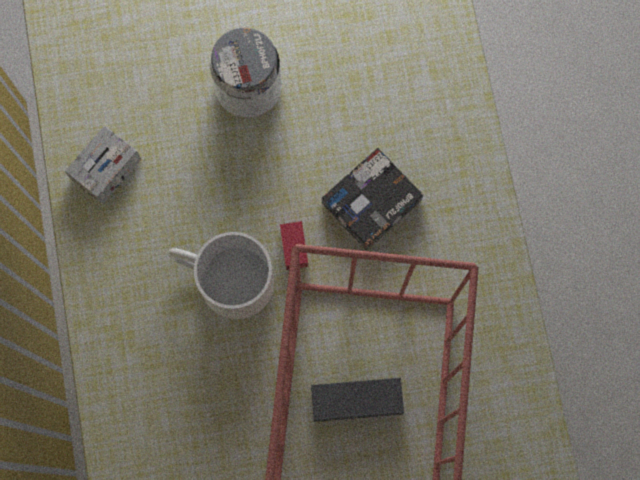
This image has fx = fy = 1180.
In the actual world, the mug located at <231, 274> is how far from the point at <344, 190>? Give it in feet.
0.5 feet
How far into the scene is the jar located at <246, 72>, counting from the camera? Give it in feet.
4.3 feet
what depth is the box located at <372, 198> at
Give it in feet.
4.4 feet
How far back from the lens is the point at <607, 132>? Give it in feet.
6.8 feet
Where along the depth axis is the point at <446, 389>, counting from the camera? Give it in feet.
4.3 feet
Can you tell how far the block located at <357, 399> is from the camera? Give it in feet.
4.2 feet
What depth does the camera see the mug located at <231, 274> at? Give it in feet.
4.4 feet
